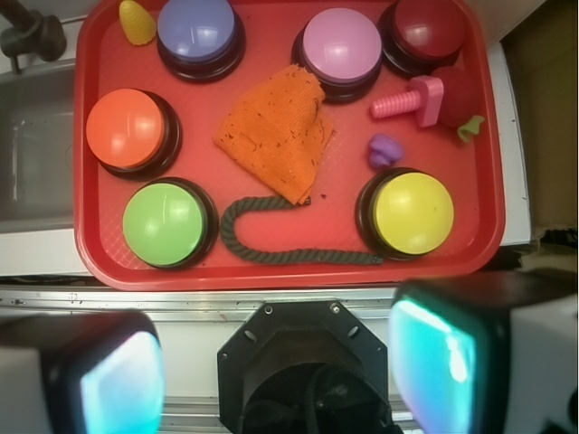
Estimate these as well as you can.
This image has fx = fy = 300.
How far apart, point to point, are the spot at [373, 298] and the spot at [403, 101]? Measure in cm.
19.3 cm

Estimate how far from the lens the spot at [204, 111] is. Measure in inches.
12.2 in

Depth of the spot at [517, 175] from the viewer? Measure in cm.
29.9 cm

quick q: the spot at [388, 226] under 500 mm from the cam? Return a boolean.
true

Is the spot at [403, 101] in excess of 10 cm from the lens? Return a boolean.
true

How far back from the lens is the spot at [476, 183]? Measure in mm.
299 mm

